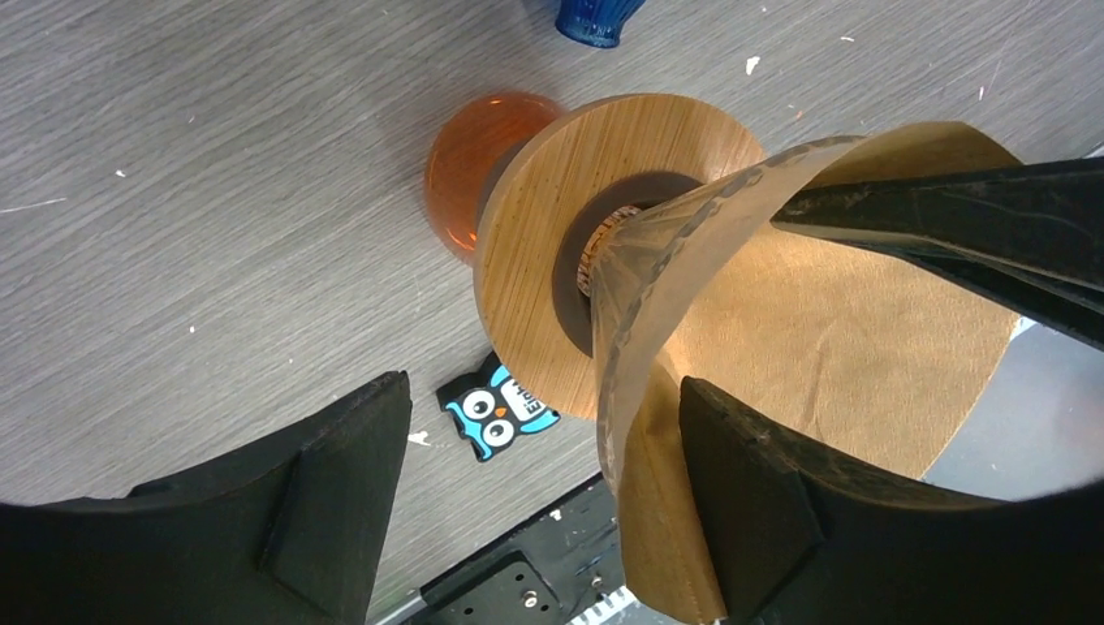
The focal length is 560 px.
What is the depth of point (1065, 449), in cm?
58.3
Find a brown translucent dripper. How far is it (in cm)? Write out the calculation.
Position in the image: (500, 120)
Edge pixels: (434, 231), (520, 92)
Size in pixels = √((520 - 434)² + (231 - 92)²) = 163 px
True size ≈ 7.8 cm
Distance = focal length × true size / size in pixels = 560 × 7.8 / 163 = 26.8 cm
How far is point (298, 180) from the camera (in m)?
0.255
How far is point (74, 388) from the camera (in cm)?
25.5
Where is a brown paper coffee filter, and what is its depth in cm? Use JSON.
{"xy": [833, 335], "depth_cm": 15.5}
